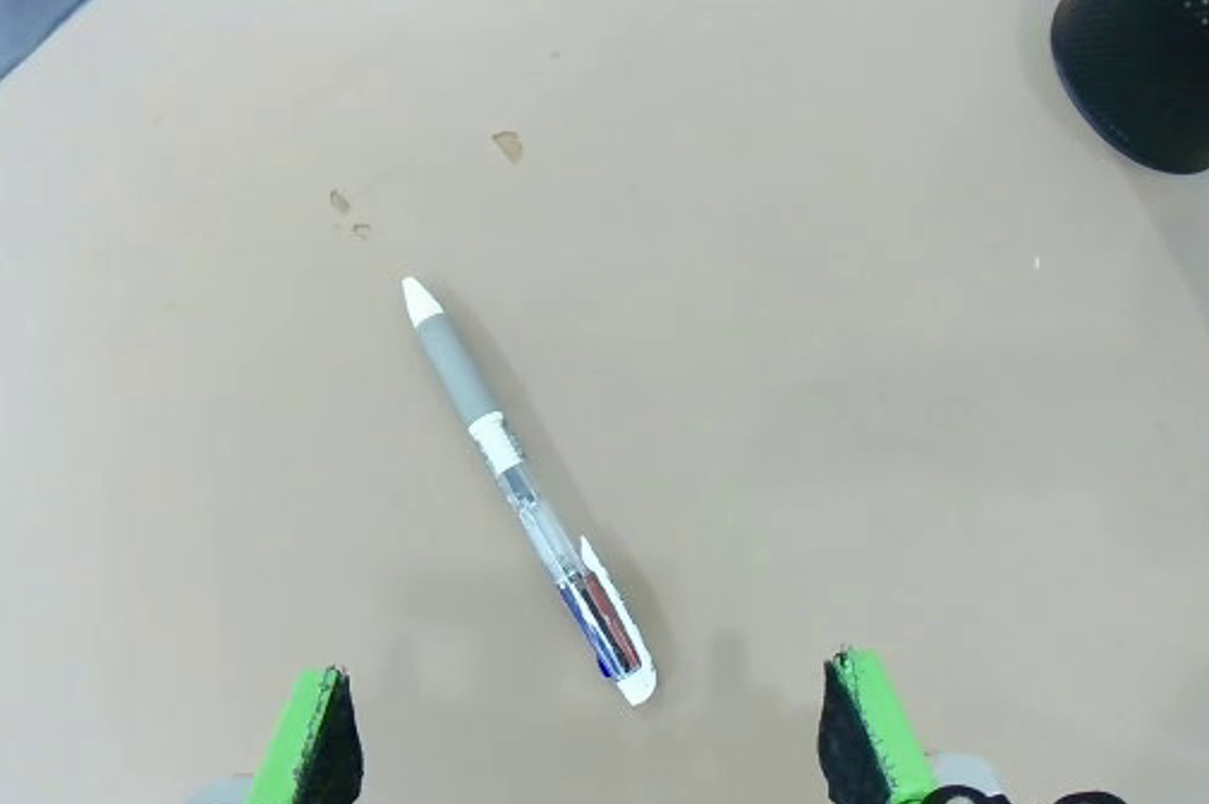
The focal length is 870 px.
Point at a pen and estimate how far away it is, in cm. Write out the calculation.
Pixel: (573, 565)
Opposite edges: (412, 277), (646, 697)
Size in pixels = sqrt((646 - 412)^2 + (697 - 277)^2) = 481 px
Physical size: about 13.9 cm
Depth = focal length * physical size / size in pixels = 870 * 13.9 / 481 = 25.1 cm
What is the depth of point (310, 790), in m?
0.113
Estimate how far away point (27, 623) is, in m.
0.269
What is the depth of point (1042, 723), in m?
0.220
